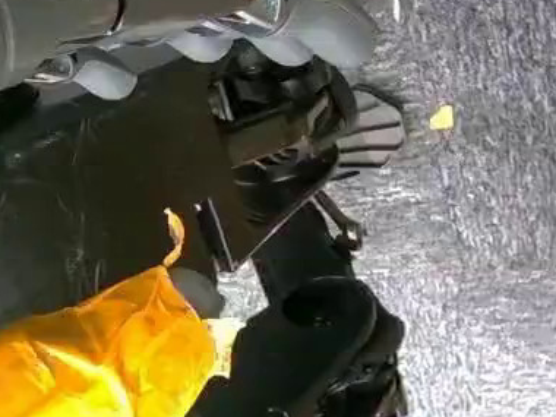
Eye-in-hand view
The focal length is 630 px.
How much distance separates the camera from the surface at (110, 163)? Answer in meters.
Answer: Approximately 0.190 m.
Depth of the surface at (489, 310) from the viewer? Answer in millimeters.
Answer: Approximately 714 mm.
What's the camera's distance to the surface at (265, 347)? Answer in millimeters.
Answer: Approximately 322 mm.
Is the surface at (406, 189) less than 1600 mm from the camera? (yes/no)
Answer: Yes.
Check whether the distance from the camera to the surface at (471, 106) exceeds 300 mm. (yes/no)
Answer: Yes.
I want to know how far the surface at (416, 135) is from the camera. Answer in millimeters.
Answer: Approximately 629 mm.
